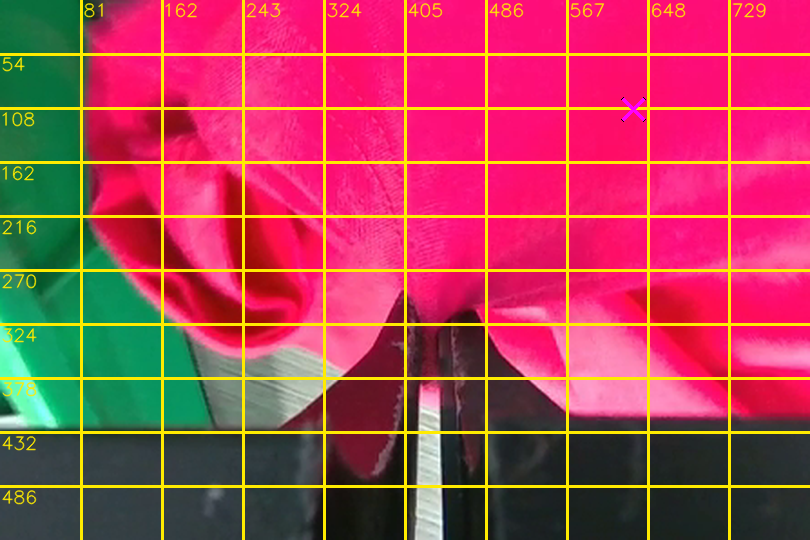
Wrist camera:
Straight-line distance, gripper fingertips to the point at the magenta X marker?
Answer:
The gap is 57 mm.
